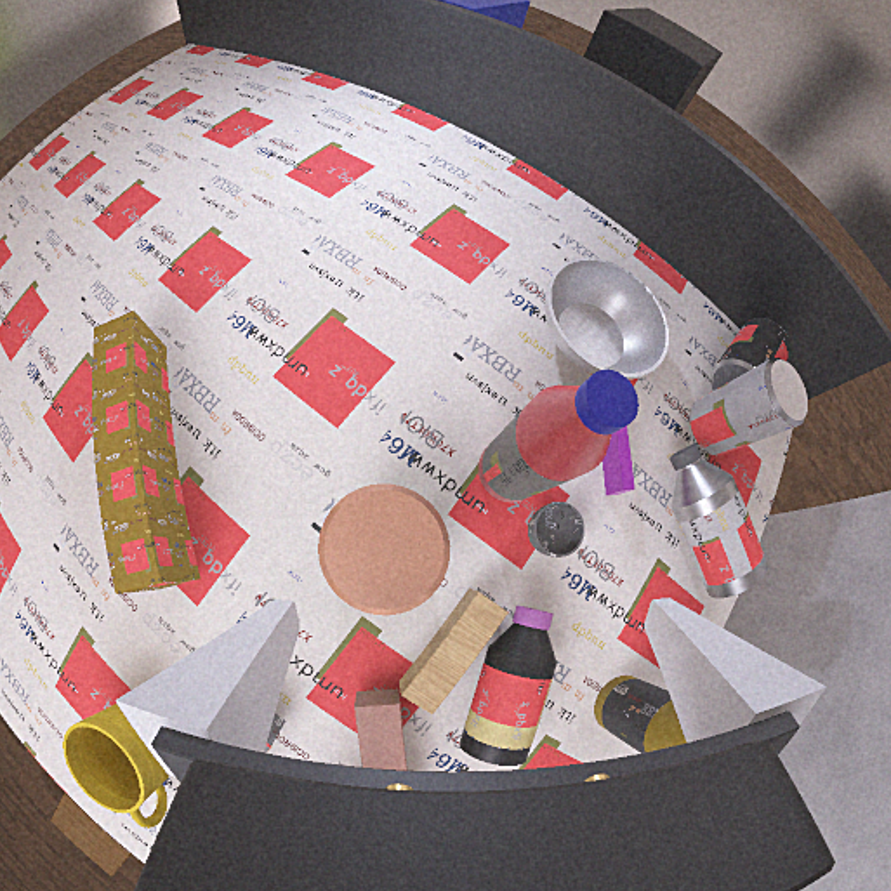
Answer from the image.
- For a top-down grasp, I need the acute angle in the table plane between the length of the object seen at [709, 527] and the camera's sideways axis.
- 63 deg
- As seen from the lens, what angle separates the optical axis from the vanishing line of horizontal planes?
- 73 deg
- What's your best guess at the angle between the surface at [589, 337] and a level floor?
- 0 deg
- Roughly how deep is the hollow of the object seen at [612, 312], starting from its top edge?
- 4.4 cm
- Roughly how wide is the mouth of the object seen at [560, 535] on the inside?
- 4.2 cm
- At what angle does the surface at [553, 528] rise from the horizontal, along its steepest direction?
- 0 deg
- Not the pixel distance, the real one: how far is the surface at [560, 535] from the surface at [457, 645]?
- 13.0 cm
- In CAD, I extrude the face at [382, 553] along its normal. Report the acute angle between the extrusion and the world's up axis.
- 0 deg
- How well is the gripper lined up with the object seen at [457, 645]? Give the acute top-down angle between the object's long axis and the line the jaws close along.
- 55 deg
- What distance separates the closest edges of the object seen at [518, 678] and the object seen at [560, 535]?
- 4.5 cm
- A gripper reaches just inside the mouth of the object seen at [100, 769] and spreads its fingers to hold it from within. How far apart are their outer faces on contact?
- 7.3 cm
